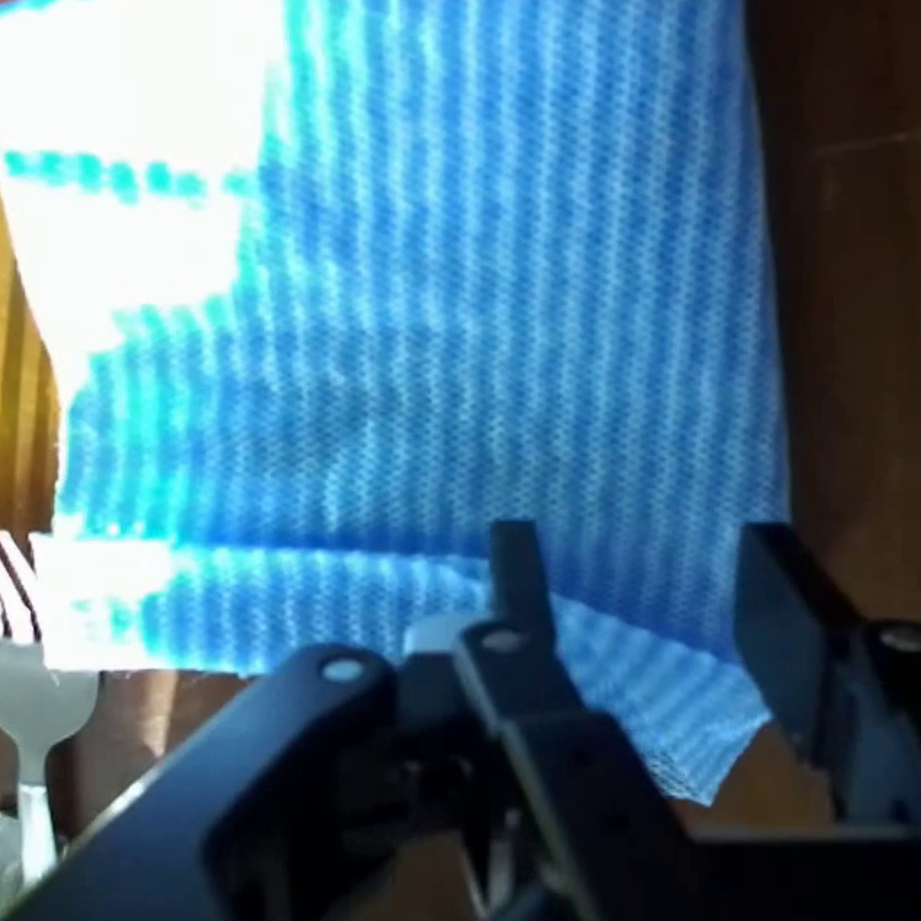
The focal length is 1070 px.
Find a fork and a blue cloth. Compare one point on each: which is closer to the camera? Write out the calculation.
Fork: pixel (39, 700), depth ≈ 24.6 cm
Blue cloth: pixel (381, 182), depth ≈ 18.5 cm
Comparison: 18.5 < 24.6
Closer: blue cloth
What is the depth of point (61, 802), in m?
0.259
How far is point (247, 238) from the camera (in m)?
0.190
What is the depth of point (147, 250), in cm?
19.2
